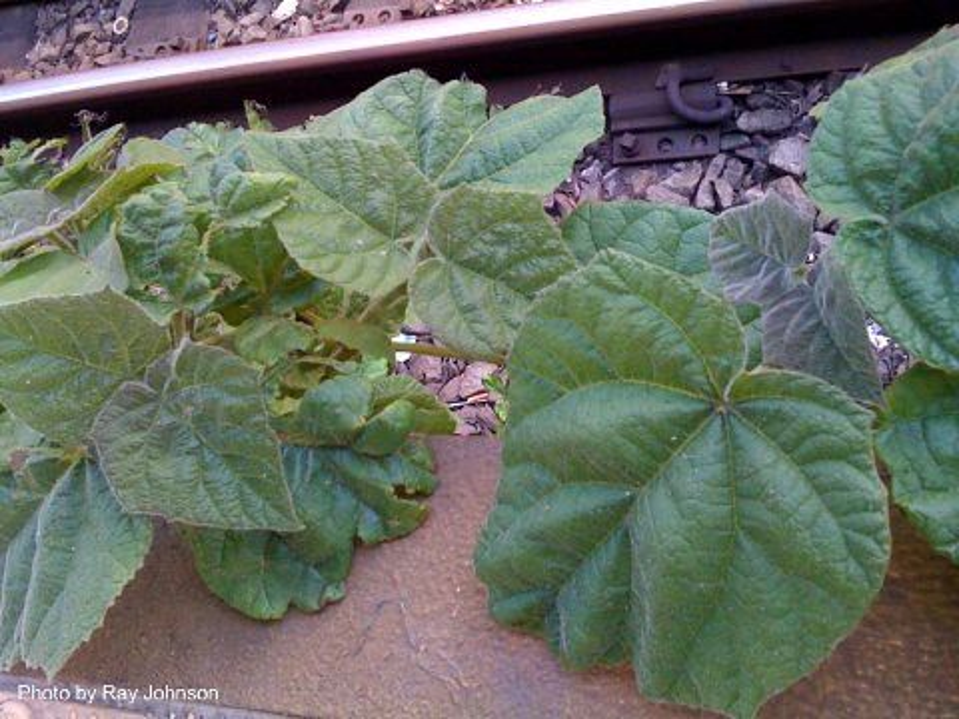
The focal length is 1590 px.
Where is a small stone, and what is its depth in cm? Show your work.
Position in the image: (766, 120)
Edge pixels: (736, 122), (792, 118)
Size in the image = √((792 − 736)² + (122 − 118)²) = 56 px
Physical size ≈ 4.4 cm
Distance from the camera = focal length × physical size / size in the image = 1590 × 4.4 / 56 = 124.9 cm
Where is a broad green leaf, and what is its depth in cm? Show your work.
Position in the image: (326, 534)
Edge pixels: (216, 594), (428, 462)
Size in the image = √((428 − 216)² + (594 − 462)²) = 250 px
Physical size ≈ 12.8 cm
Distance from the camera = focal length × physical size / size in the image = 1590 × 12.8 / 250 = 81.4 cm
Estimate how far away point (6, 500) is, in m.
0.822
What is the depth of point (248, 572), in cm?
81.4
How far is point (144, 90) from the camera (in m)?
1.443
